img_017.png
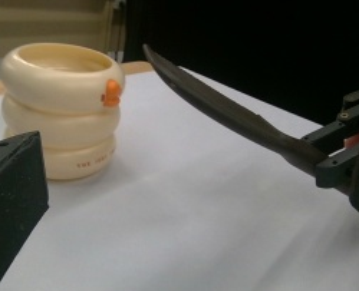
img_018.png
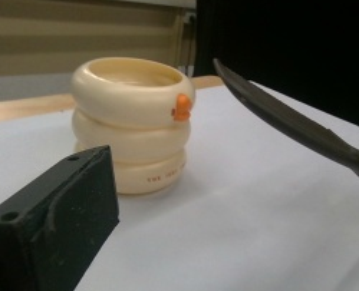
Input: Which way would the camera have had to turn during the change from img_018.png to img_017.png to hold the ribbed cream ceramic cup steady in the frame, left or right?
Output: left
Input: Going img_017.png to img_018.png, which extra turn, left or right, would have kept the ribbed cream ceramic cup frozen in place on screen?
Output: right
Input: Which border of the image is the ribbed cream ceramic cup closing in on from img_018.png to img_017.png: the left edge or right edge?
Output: left edge
